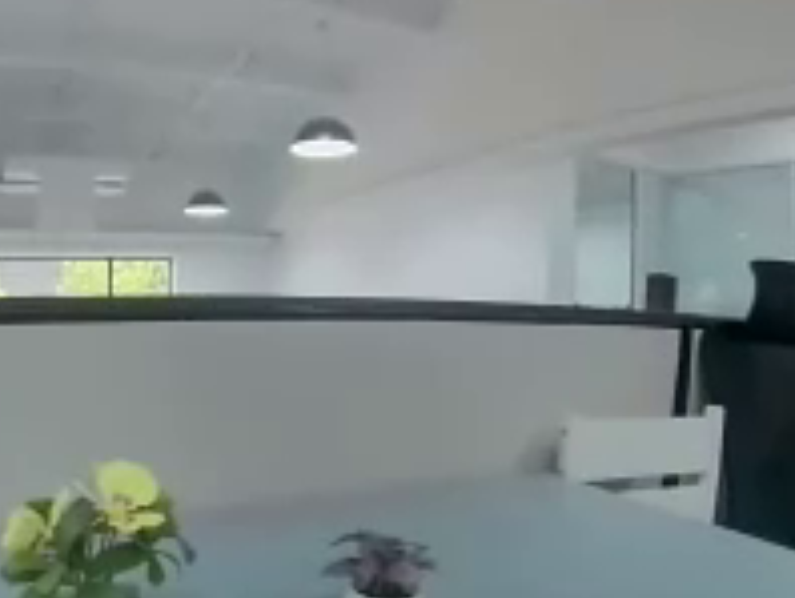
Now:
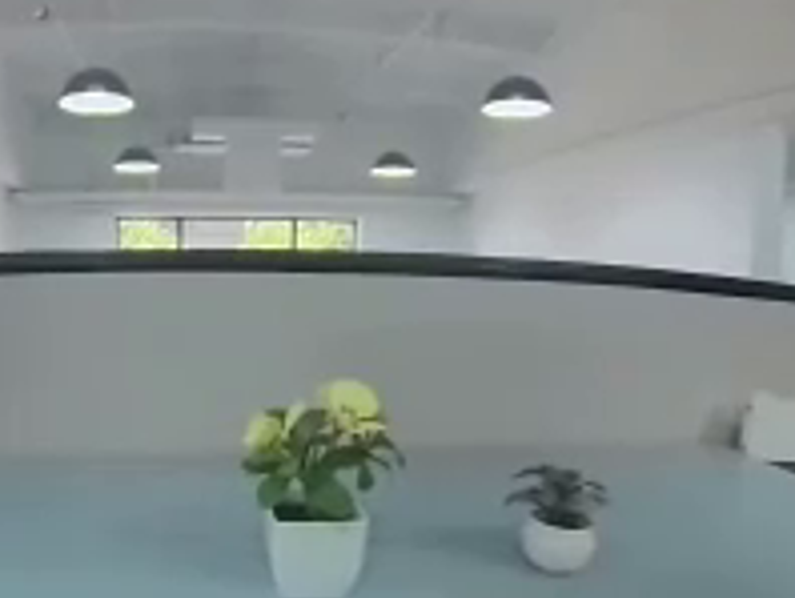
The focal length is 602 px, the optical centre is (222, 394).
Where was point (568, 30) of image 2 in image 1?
[373, 71]
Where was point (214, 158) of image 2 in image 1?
[26, 197]
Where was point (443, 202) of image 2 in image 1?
[254, 240]
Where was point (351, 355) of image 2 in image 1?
[146, 411]
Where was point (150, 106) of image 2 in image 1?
out of view
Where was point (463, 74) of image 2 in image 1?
[272, 114]
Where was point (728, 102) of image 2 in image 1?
[523, 138]
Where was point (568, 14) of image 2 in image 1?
[374, 57]
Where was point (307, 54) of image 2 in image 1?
[120, 93]
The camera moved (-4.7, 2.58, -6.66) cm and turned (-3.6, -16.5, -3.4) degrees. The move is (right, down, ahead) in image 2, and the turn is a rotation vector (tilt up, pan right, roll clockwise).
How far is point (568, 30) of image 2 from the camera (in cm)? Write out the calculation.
In image 1: (373, 71)
Lens distortion: too large to triangulate
Depth: about 396.9 cm
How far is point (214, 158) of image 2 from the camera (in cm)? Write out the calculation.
In image 1: (26, 197)
Lens distortion: too large to triangulate
Depth: about 548.6 cm
